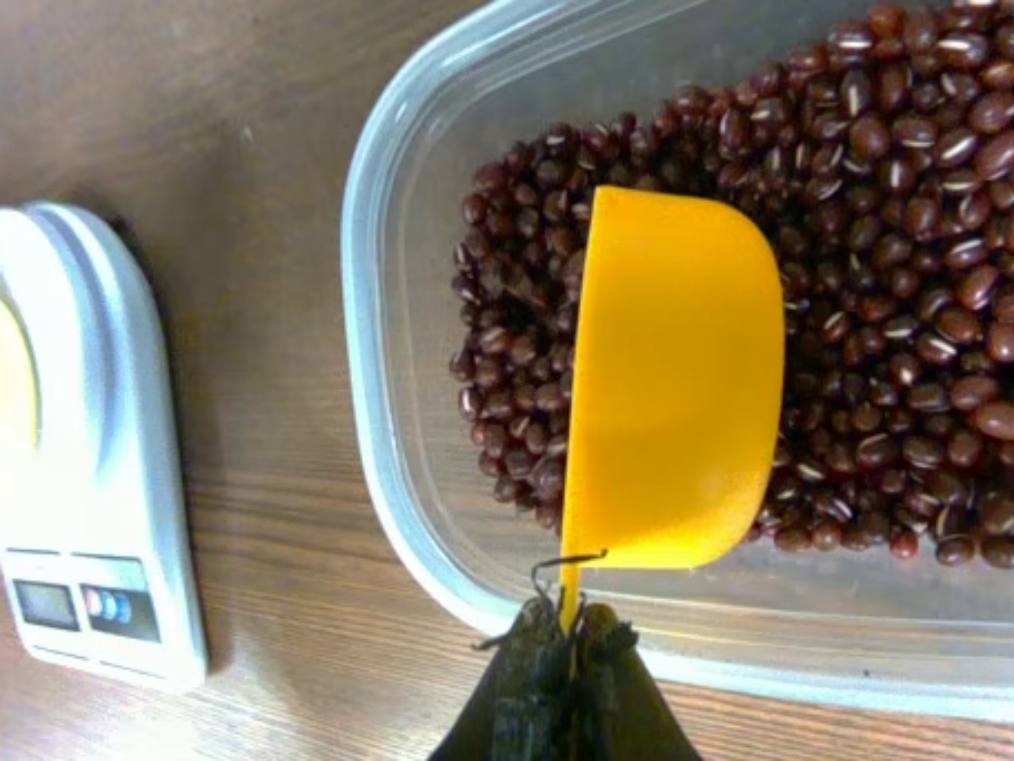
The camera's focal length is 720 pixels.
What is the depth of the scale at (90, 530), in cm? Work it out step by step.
True size ≈ 21.8 cm
Edges: (41, 204), (115, 676)
Size in the image = √((115 − 41)² + (676 − 204)²) = 478 px
Depth = focal length × true size ÷ size in the image = 720 × 21.8 ÷ 478 = 32.8 cm
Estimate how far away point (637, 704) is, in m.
0.07
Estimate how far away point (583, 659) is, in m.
0.08
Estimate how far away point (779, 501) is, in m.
0.14
